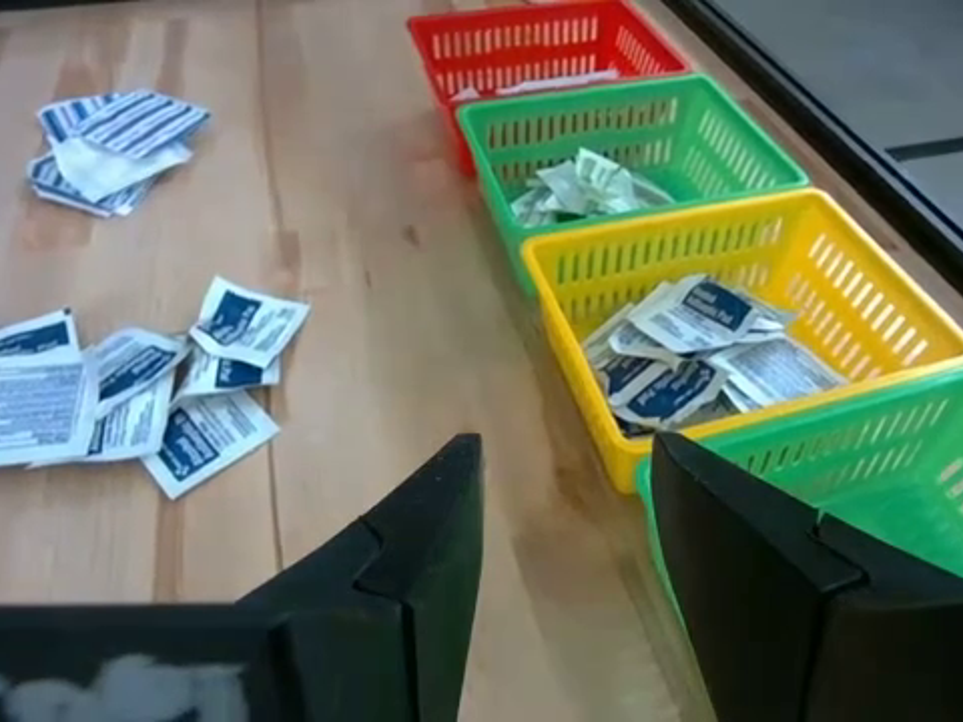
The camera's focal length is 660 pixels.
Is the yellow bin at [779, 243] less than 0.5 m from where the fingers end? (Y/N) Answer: Y
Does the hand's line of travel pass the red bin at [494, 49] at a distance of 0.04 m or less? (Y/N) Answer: N
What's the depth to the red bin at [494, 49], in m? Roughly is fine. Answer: 0.44 m from the camera.
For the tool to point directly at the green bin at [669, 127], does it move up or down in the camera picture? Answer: Shift up, then it points at the green bin at [669, 127].
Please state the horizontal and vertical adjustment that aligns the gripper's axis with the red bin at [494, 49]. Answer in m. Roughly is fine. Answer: In the gripper frame, pointing the fingers straight at the red bin at [494, 49] calls for a shift of 0.03 m to the left and 0.10 m up.
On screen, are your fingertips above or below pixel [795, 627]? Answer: In the picture, the fingertips are above pixel [795, 627].
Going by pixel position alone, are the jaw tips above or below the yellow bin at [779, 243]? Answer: In the shot, the jaw tips are below the yellow bin at [779, 243].
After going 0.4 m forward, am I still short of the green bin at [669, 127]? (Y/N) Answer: N
